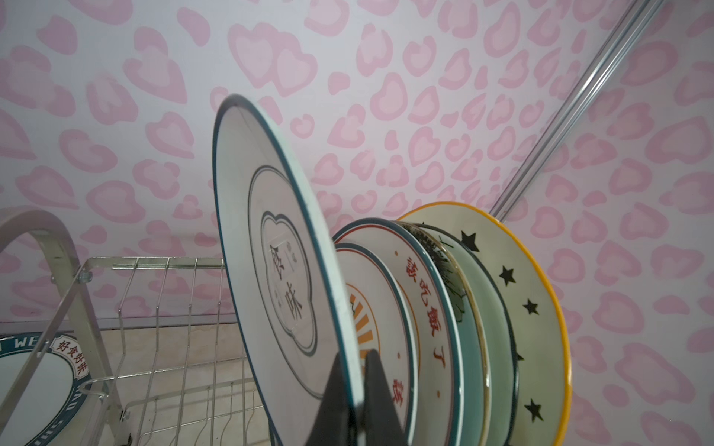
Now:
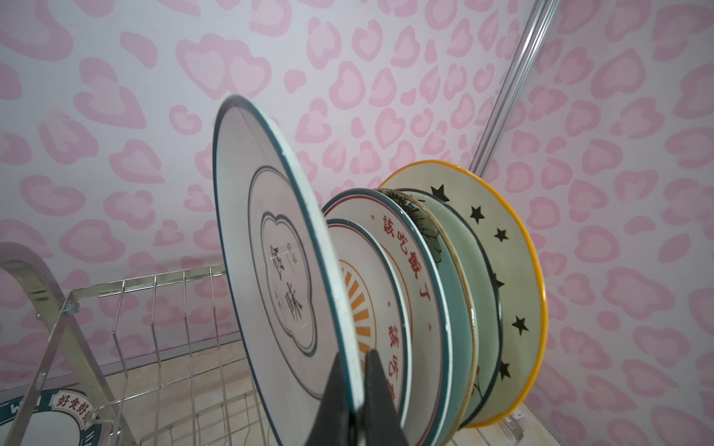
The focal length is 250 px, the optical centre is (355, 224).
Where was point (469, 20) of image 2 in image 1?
[528, 53]
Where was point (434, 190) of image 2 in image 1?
[464, 235]
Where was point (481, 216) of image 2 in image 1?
[511, 280]
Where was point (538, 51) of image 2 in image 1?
[595, 98]
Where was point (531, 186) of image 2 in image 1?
[559, 235]
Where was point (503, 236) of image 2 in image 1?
[533, 310]
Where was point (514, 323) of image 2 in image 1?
[528, 406]
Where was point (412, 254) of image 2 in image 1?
[432, 309]
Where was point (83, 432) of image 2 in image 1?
[75, 381]
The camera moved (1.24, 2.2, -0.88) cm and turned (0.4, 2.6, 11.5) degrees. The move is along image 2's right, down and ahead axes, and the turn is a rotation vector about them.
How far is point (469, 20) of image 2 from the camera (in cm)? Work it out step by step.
Match in image 1: (528, 53)
Lens distortion: small, but non-square pixels can throw off triangulation
Depth ≈ 48.7 cm
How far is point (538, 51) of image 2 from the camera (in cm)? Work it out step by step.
Match in image 1: (595, 98)
Lens distortion: small, but non-square pixels can throw off triangulation
Depth ≈ 54.9 cm
